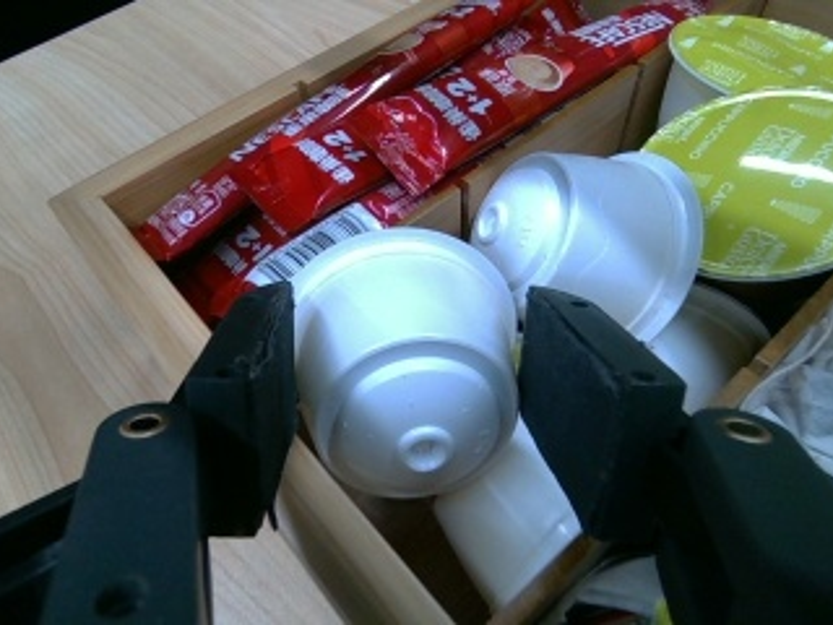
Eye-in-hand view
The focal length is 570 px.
How far should the jaws open to grab the white capsule seen at (399, 373)? -> 34 millimetres
The white capsule seen at (399, 373) — depth? -> 82 millimetres
